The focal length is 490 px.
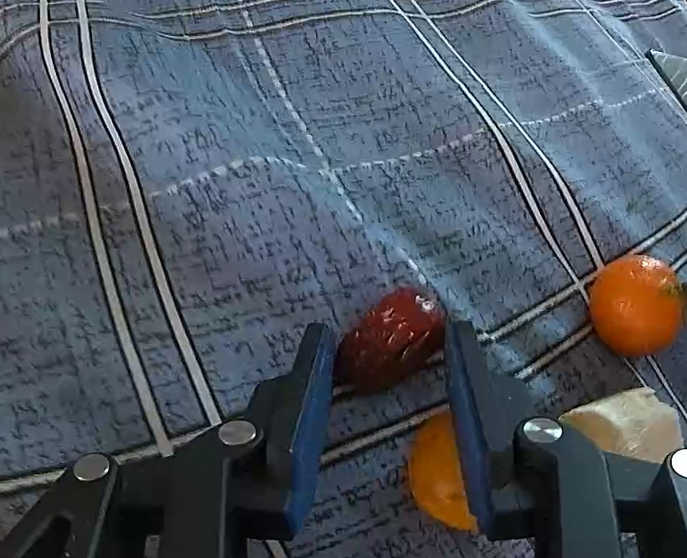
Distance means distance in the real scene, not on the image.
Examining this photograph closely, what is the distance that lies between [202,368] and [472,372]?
0.220 feet

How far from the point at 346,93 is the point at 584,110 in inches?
4.75

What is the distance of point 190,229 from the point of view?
0.136 metres

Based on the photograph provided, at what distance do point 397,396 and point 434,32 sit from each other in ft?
0.530

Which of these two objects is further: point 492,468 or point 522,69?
point 522,69

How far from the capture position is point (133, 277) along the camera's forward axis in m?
0.126

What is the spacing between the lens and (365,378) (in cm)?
12.5

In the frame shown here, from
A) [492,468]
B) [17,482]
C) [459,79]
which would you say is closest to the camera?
[492,468]

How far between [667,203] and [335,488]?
0.651ft

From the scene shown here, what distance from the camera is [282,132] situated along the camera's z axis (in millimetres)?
153

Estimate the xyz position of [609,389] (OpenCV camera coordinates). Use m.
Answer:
(0.091, 0.042, 0.152)

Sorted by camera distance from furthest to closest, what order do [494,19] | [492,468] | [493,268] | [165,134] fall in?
[494,19] > [493,268] > [165,134] > [492,468]

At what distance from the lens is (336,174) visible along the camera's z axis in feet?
0.504

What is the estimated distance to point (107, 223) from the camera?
0.425 ft

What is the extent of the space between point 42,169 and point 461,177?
14.3cm

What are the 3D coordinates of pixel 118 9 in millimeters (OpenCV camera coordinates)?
(-88, -97, 151)

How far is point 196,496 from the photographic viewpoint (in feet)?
0.226

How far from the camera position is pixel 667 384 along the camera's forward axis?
15.9 centimetres

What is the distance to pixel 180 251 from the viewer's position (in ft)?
0.437

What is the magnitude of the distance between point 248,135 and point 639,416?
14.0cm

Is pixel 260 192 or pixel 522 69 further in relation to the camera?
pixel 522 69

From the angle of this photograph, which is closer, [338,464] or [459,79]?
[338,464]

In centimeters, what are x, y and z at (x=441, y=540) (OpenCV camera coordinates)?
(2.4, 7.1, 11.8)
